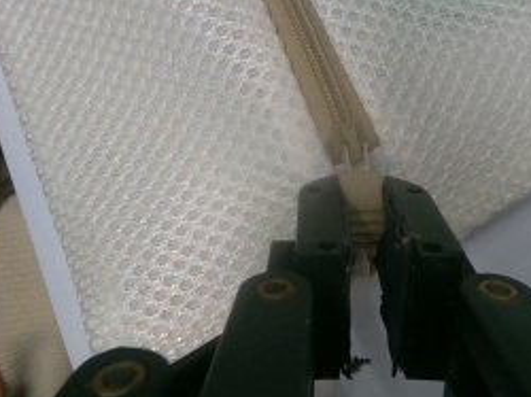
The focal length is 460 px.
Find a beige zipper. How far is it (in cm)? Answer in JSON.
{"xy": [343, 126], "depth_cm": 11.5}
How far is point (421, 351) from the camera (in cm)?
7.8
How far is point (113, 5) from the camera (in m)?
0.145
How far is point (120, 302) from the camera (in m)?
0.122
